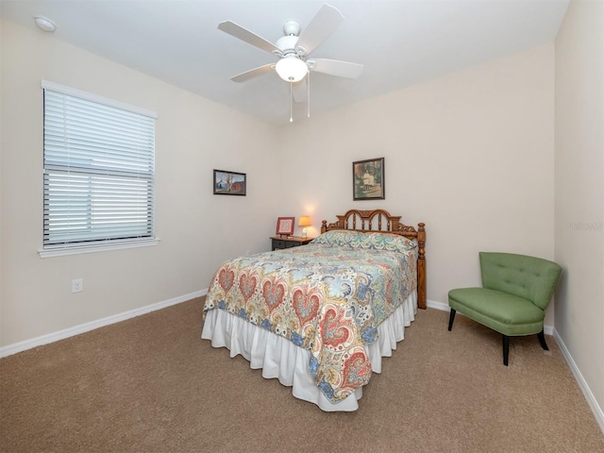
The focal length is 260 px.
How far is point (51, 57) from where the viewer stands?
230cm

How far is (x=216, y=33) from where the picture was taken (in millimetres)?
2266

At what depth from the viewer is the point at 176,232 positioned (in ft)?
10.8

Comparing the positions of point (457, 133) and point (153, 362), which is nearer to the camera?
point (153, 362)

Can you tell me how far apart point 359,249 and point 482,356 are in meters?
1.46

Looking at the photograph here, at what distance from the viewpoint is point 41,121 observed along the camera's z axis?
226cm

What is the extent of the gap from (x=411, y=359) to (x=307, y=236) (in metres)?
2.45

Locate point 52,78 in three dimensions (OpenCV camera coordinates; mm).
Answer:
(-2257, -1335, 2312)

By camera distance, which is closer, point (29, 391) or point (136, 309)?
point (29, 391)

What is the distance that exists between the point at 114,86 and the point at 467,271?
4372 millimetres

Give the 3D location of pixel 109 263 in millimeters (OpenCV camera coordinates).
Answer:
(-2057, 397, 2727)

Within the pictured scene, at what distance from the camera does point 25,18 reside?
208cm

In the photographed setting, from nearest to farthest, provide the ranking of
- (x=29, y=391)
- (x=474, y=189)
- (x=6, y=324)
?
(x=29, y=391) → (x=6, y=324) → (x=474, y=189)

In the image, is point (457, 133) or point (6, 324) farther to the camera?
point (457, 133)

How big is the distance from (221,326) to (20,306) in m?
1.72

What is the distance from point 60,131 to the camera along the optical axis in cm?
238

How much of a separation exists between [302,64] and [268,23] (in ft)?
1.96

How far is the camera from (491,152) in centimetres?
273

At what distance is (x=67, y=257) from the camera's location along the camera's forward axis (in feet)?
8.04

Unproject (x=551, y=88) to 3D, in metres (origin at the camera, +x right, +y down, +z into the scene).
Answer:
(2.37, -1.31, 2.43)

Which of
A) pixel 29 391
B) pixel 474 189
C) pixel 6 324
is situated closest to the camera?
pixel 29 391

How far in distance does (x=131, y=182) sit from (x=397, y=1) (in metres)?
3.05

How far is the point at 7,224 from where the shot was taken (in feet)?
6.93
